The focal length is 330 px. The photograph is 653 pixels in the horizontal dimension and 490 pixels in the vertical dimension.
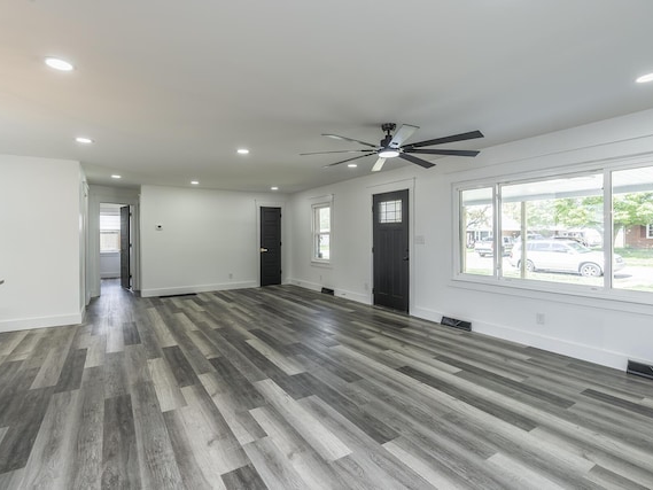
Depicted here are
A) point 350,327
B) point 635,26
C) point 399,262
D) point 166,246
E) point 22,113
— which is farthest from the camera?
point 166,246

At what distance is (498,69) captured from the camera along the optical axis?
7.78 ft

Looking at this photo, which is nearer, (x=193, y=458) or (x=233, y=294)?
(x=193, y=458)

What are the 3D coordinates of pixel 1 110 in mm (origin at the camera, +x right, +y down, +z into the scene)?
(-2968, -1226, 2981)

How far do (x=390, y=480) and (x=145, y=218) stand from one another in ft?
23.9

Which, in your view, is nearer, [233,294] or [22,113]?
[22,113]

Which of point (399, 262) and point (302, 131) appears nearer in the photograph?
point (302, 131)

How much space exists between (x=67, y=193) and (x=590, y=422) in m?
6.64

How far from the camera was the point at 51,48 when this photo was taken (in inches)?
79.2

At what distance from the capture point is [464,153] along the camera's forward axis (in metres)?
3.35

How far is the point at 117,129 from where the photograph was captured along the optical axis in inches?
138

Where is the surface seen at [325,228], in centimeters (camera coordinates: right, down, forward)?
(-3, -39, 802)

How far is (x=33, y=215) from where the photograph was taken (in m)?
4.74

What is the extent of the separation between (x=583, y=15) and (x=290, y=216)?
308 inches

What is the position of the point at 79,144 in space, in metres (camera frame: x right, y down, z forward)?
(-3.05, -1.25, 4.05)

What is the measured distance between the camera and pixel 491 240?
15.2 feet

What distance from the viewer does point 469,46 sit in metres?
2.08

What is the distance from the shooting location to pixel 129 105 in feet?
9.46

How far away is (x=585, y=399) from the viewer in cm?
279

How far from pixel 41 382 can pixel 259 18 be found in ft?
11.8

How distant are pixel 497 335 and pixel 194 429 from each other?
3.83 meters

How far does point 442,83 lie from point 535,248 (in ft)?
8.77

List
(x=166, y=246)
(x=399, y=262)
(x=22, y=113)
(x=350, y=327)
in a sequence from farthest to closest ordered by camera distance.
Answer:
(x=166, y=246)
(x=399, y=262)
(x=350, y=327)
(x=22, y=113)
